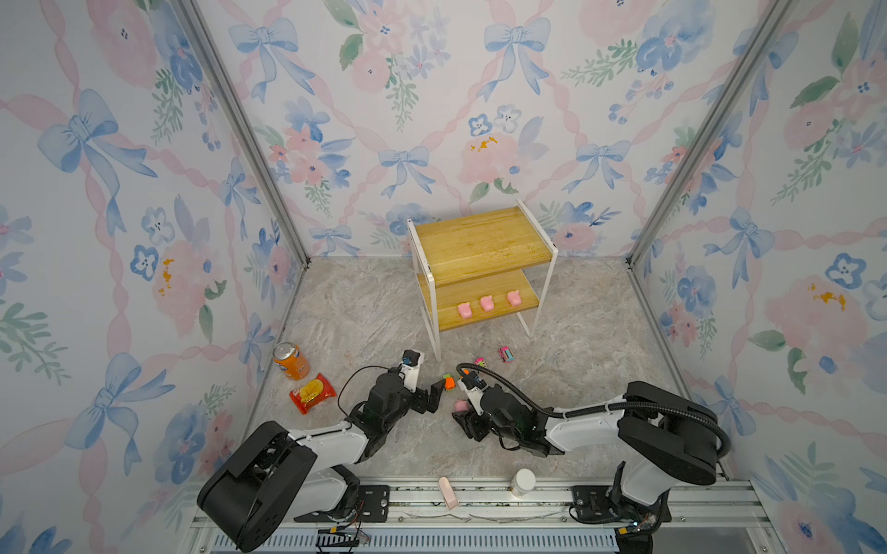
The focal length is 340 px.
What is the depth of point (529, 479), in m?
0.717
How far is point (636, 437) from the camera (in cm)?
45.9
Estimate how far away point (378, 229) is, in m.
1.170
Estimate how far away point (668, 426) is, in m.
0.491
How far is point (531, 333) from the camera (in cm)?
101.4
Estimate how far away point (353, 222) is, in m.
1.138
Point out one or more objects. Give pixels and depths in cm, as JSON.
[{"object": "white bottle cap", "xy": [524, 481], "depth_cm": 71.6}, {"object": "wooden two-tier white-frame shelf", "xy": [471, 268], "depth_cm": 74.9}]
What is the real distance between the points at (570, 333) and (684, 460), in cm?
60.8
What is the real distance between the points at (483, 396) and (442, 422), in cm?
21.3
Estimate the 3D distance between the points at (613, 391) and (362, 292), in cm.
80.1
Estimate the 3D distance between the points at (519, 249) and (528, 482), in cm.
49.9
